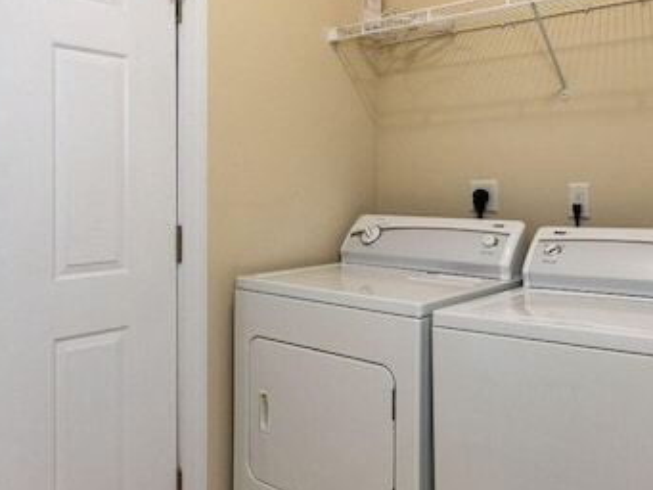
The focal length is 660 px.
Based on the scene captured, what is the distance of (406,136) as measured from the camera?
8.52ft

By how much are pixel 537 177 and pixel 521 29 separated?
0.51 meters

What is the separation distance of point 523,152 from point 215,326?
3.88 feet

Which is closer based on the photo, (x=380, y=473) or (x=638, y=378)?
(x=638, y=378)

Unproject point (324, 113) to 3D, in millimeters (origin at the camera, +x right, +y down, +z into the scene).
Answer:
(-1, -490, 2461)

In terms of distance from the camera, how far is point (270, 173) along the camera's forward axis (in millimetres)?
2281

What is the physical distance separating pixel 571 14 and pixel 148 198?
1.45 m

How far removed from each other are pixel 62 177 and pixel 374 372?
954mm

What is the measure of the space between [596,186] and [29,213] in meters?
1.64

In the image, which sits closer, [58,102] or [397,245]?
[58,102]

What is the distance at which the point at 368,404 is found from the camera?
5.70ft

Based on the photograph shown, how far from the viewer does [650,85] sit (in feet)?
6.34

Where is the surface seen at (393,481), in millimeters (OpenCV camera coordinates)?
(174, 595, 1694)

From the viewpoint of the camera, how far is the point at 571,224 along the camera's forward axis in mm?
2118

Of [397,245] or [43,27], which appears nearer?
[43,27]

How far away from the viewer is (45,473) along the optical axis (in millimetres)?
1790

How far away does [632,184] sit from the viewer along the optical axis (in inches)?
77.9

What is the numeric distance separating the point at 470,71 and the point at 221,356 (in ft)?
4.36

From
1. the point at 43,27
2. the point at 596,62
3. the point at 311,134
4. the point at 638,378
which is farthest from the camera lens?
the point at 311,134

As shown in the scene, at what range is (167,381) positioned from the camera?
2051 millimetres

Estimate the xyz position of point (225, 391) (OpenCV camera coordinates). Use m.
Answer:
(-0.32, 0.47, 2.19)

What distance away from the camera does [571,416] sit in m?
1.34

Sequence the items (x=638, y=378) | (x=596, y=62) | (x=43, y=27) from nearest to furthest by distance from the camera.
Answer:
(x=638, y=378) → (x=43, y=27) → (x=596, y=62)
